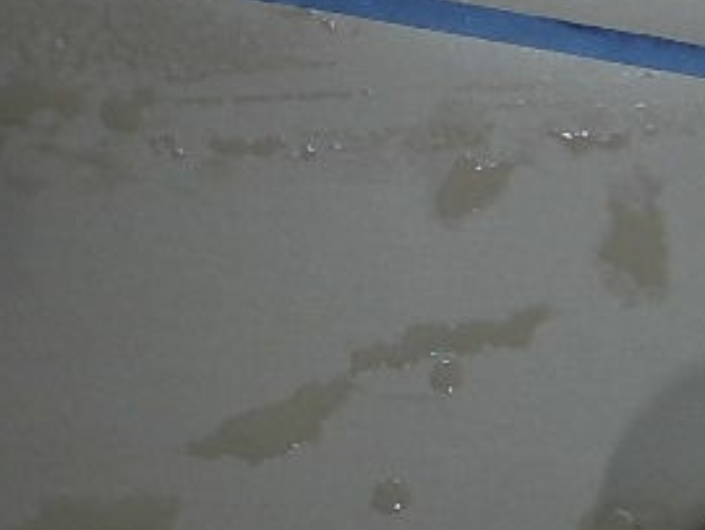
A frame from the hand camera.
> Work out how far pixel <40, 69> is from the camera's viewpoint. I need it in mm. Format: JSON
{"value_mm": 330}
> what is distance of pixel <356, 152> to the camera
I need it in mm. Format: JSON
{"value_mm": 349}
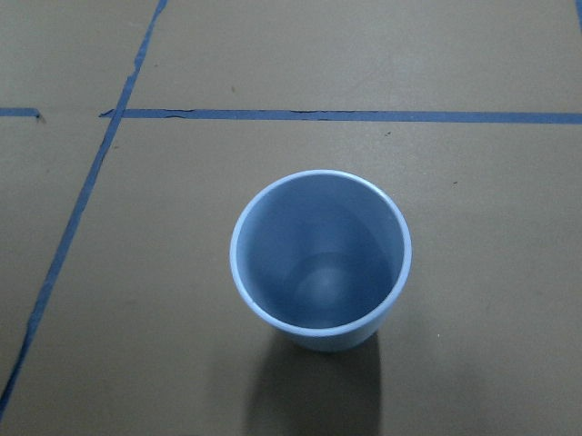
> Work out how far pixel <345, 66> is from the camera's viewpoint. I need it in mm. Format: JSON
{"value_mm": 370}
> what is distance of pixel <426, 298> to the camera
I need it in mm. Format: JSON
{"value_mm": 270}
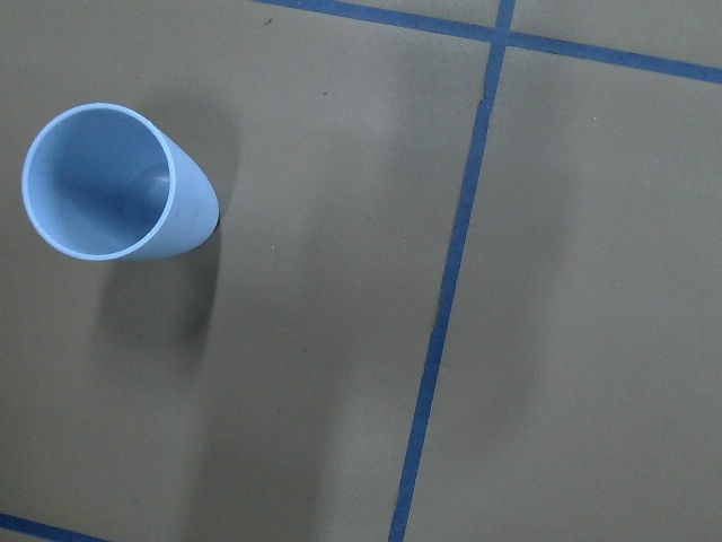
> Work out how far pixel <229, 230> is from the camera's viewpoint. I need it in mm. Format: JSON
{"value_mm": 360}
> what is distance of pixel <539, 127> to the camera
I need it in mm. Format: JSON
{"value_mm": 351}
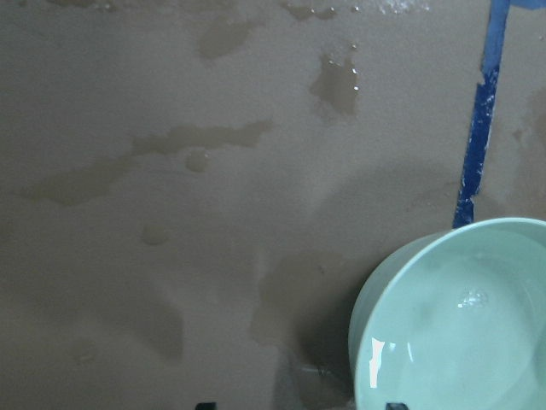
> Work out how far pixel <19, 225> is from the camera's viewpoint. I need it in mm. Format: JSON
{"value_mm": 168}
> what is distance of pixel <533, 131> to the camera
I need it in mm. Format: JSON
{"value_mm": 195}
